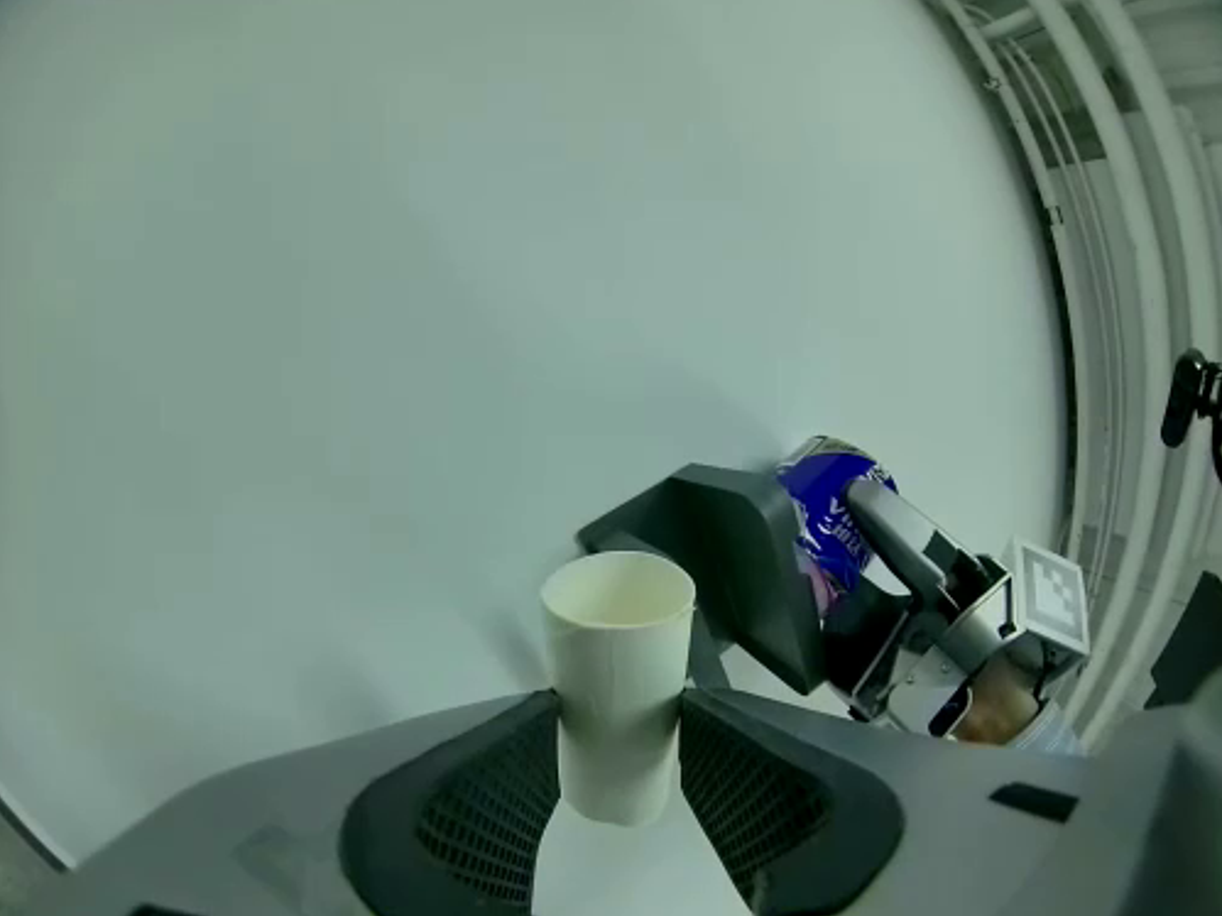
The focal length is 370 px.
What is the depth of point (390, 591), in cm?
21.2
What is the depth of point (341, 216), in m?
0.156
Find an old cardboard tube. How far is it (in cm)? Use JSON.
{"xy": [615, 647], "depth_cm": 8.5}
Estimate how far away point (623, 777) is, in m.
0.097
